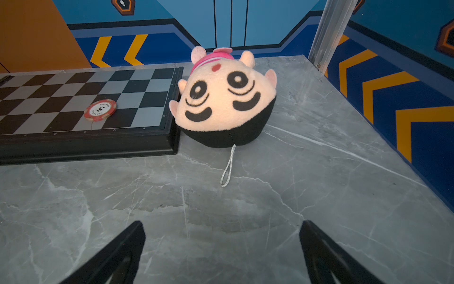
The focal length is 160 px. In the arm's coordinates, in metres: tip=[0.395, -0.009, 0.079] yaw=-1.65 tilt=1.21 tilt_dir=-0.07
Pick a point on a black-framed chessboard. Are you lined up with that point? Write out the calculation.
Black-framed chessboard: at (85, 145)
Where the gripper would land, going straight down: (222, 251)
Error right in the picture ~ -0.170 m
Error up in the picture ~ 0.102 m
Picture right, in the arm's axes = (cos(yaw), sin(yaw)) = (cos(-1.65), sin(-1.65)) = (-0.079, -0.997)
Picture up, in the arm's axes = (-sin(yaw), cos(yaw)) = (0.997, -0.079)
Move = error right * picture right + error up * picture up = -0.170 * (-0.079, -0.997) + 0.102 * (0.997, -0.079) = (0.115, 0.161) m
Goal = tip + move = (0.395, -0.009) + (0.115, 0.161) = (0.510, 0.152) m
Distance to move = sqrt(0.115**2 + 0.161**2) = 0.198 m
Lined up (within 0.02 m)? 0.198 >= 0.02, so no
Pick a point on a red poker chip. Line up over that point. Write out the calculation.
Red poker chip: at (100, 110)
Where the gripper would land, going straight down: (222, 251)
Error right in the picture ~ -0.163 m
Error up in the picture ~ 0.145 m
Picture right, in the arm's axes = (cos(yaw), sin(yaw)) = (cos(-1.65), sin(-1.65)) = (-0.079, -0.997)
Picture up, in the arm's axes = (-sin(yaw), cos(yaw)) = (0.997, -0.079)
Move = error right * picture right + error up * picture up = -0.163 * (-0.079, -0.997) + 0.145 * (0.997, -0.079) = (0.157, 0.151) m
Goal = tip + move = (0.395, -0.009) + (0.157, 0.151) = (0.552, 0.142) m
Distance to move = sqrt(0.157**2 + 0.151**2) = 0.218 m
Lined up already (within 0.02 m)? 0.218 >= 0.02, so no
